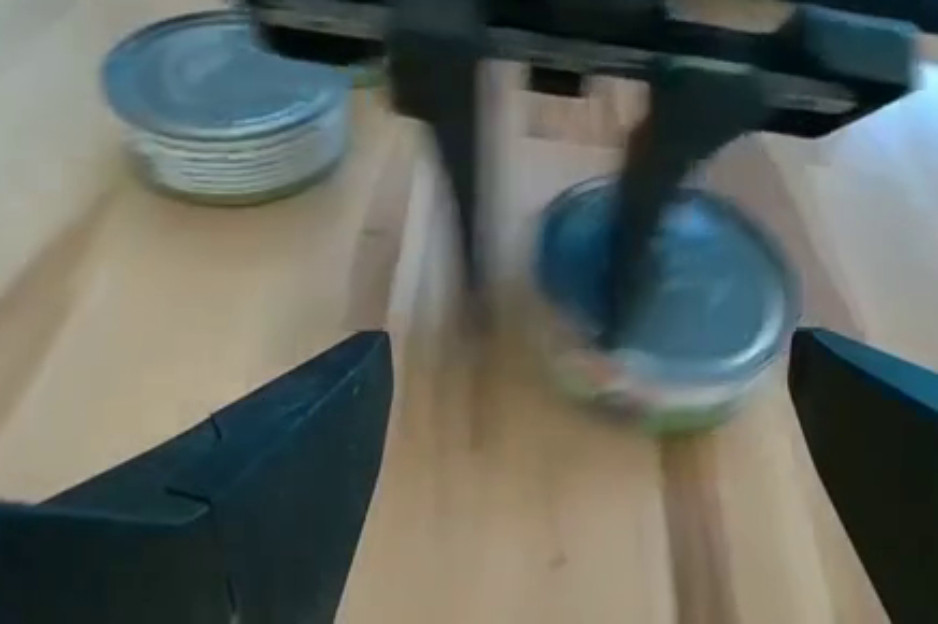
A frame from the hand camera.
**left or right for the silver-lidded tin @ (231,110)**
left

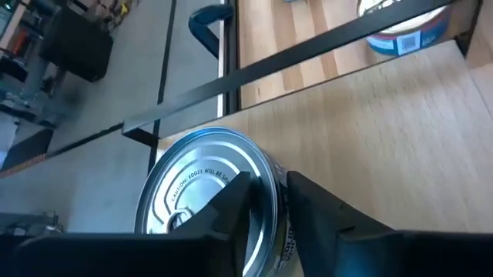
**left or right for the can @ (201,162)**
left

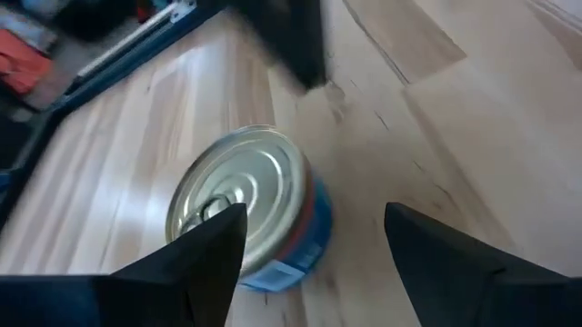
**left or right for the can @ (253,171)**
left

